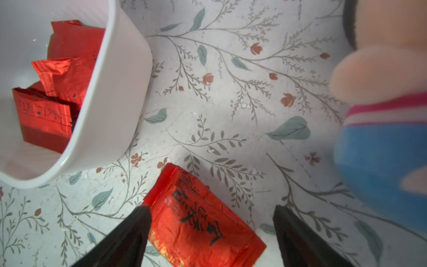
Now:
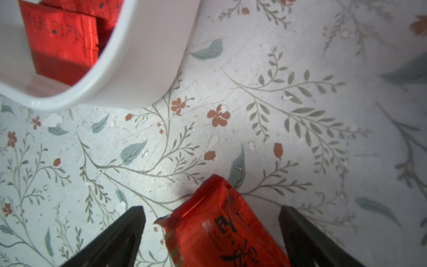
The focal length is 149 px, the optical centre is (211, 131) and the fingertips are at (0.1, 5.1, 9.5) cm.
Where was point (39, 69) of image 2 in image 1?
[25, 138]
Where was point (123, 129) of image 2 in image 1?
[94, 180]
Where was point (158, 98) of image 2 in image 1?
[121, 154]
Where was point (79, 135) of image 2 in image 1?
[58, 187]
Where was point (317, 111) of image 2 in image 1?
[230, 160]
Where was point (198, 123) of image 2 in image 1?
[151, 173]
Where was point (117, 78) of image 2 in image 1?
[85, 151]
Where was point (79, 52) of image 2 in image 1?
[57, 127]
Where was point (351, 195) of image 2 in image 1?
[256, 222]
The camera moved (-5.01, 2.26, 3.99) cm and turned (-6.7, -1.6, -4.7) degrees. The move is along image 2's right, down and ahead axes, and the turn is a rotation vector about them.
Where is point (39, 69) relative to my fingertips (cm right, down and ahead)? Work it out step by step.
Same point in image 1: (25, 138)
Lens distortion: small, but non-square pixels can throw off triangulation
Estimated depth ~ 13.8 cm
Right of the camera ~ -16.0 cm
Down from the camera ~ -5.3 cm
Offset = (right, down, depth) - fingertips = (-16.0, -5.3, 13.8) - (0.1, 5.1, 9.5) = (-16.1, -10.4, 4.3) cm
Would closing now pinch that exact spot? no
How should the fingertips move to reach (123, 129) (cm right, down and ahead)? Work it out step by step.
Same point in image 1: (94, 180)
Lens distortion: small, but non-square pixels can throw off triangulation
Estimated depth ~ 13.8 cm
Right of the camera = (x - centre x) * depth / focal length = (123 - 211) * 13.8 / 149 = -8.2 cm
Down from the camera = (y - centre y) * depth / focal length = (129 - 131) * 13.8 / 149 = -0.2 cm
Offset = (right, down, depth) - fingertips = (-8.2, -0.2, 13.8) - (0.1, 5.1, 9.5) = (-8.3, -5.3, 4.3) cm
Would closing now pinch that exact spot? no
